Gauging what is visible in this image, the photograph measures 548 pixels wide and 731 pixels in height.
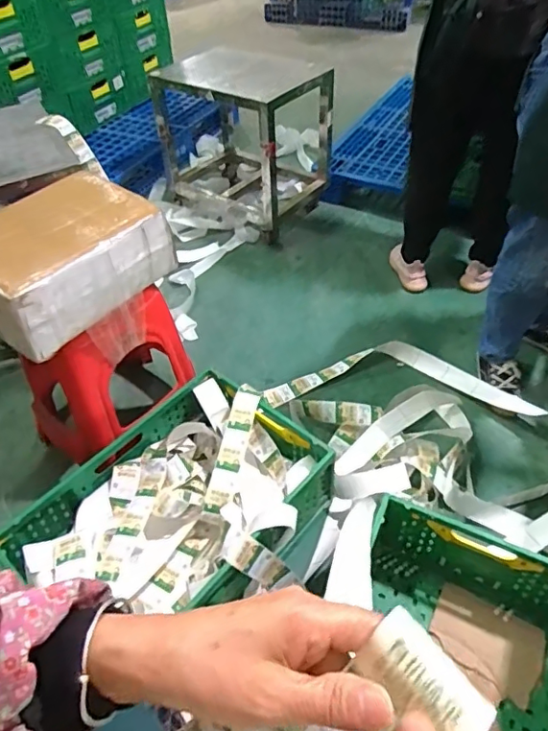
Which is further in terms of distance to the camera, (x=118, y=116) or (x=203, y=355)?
(x=118, y=116)

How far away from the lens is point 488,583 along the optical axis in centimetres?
114.3

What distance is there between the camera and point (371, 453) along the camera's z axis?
1357 mm

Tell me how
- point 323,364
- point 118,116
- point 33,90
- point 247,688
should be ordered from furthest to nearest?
point 118,116 → point 33,90 → point 323,364 → point 247,688

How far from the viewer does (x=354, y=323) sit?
5.543ft

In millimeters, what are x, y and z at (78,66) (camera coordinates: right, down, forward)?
(-893, -1364, 2312)

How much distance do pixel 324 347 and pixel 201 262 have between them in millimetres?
609

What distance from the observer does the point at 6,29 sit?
1.917m

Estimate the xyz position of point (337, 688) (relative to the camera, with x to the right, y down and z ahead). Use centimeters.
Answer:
(2.9, 14.8, 26.6)

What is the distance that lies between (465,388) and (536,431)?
0.655 ft

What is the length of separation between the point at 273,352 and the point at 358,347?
0.929 ft

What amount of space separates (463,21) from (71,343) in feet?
3.728

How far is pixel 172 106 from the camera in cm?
230.2

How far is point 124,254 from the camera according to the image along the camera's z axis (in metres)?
1.027

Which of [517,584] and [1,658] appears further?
[517,584]

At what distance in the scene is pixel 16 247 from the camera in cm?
96.4

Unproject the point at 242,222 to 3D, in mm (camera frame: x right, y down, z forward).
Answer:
(-126, -575, 2088)

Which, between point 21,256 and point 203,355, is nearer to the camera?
point 21,256

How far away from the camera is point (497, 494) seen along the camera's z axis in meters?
1.338

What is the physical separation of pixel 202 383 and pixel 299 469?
0.317m

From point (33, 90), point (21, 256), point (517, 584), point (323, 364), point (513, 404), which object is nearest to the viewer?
point (21, 256)

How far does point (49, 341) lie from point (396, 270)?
1.230 m

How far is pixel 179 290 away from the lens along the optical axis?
184.0cm
